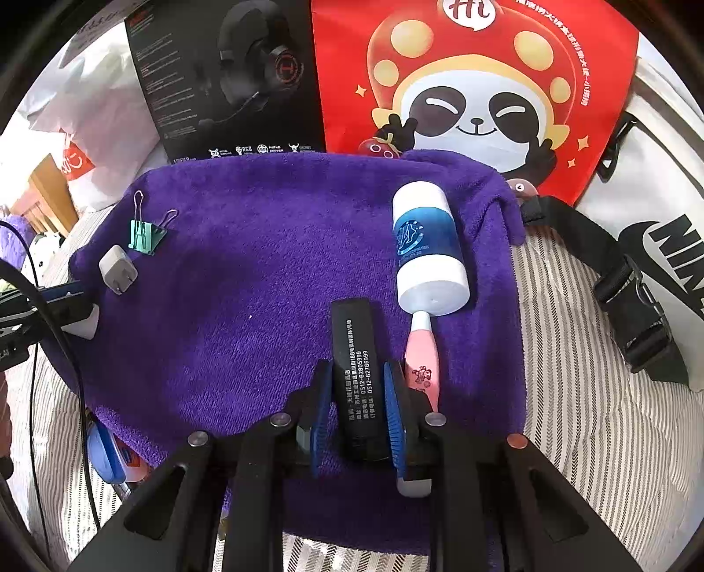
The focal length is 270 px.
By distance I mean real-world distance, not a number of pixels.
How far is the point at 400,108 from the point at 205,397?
21.7 centimetres

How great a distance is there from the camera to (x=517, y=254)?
17.1 centimetres

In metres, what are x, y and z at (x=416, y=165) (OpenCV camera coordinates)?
(0.039, -0.088, 0.161)

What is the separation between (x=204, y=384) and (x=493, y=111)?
0.805 ft

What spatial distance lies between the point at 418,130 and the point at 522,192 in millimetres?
98

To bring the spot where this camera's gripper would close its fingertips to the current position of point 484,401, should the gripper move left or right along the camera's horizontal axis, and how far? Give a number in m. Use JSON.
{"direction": "right", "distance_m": 0.054}

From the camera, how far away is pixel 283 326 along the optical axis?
5.58 inches

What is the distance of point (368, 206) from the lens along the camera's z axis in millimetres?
182

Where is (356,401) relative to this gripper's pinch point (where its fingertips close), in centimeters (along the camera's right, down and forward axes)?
(-0.2, 0.7, -1.9)

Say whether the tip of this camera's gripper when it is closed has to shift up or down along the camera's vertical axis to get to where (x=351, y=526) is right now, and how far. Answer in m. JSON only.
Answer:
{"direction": "down", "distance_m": 0.062}

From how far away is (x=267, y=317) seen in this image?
145mm

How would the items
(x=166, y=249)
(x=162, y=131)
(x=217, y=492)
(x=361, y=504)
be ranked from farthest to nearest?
(x=162, y=131) > (x=166, y=249) > (x=361, y=504) > (x=217, y=492)

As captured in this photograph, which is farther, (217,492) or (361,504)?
(361,504)

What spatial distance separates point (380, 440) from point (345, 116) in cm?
20.7

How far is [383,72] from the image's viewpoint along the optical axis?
13.2cm

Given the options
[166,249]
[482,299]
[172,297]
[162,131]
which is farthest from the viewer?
[162,131]

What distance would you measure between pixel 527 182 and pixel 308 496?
25.1cm

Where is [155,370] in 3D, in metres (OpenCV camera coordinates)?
(-0.125, 0.044, 0.128)

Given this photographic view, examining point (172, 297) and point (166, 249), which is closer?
point (172, 297)

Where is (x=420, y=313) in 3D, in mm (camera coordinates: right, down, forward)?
(31, 7, 133)

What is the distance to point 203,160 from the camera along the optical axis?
18.9 cm

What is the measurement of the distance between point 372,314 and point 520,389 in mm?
77

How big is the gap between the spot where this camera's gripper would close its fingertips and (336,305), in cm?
3.6

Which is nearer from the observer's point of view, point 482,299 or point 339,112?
point 482,299

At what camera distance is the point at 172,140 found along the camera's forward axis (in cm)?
21.4

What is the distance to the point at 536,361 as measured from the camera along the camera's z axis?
13.0 cm

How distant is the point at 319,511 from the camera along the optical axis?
3.60 inches
